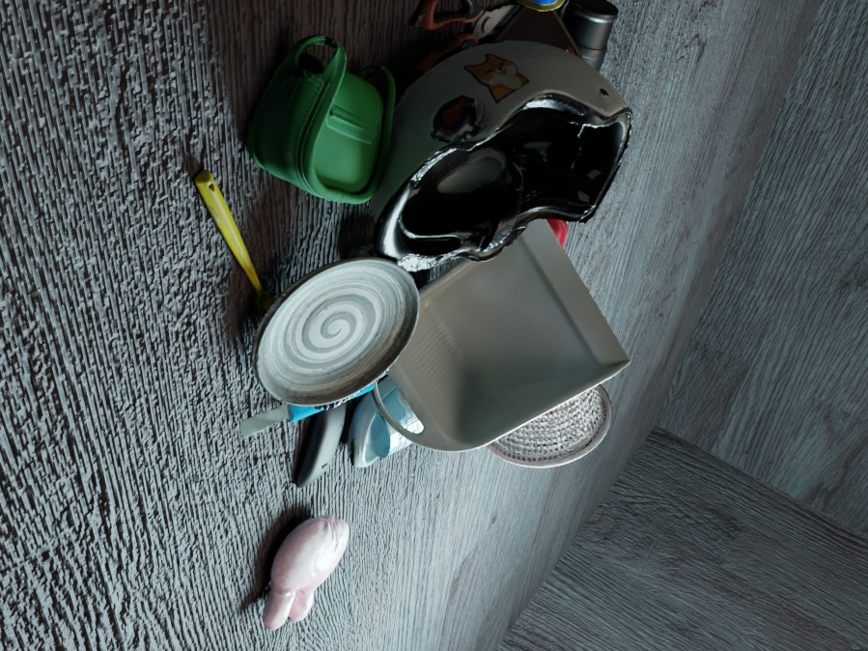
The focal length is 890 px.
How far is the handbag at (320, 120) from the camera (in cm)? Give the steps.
Edges: (341, 45), (276, 176)
Physical span ≈ 12.0 cm
Span in the image = √((341 - 276)² + (176 - 45)²) = 146 px
Depth = focal length · physical span / span in the image = 890 · 12.0 / 146 = 73.2 cm
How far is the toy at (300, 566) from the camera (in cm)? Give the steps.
Edges: (333, 516), (266, 628)
Physical span ≈ 16.6 cm
Span in the image = √((333 - 266)² + (628 - 516)²) = 131 px
Depth = focal length · physical span / span in the image = 890 · 16.6 / 131 = 112.8 cm
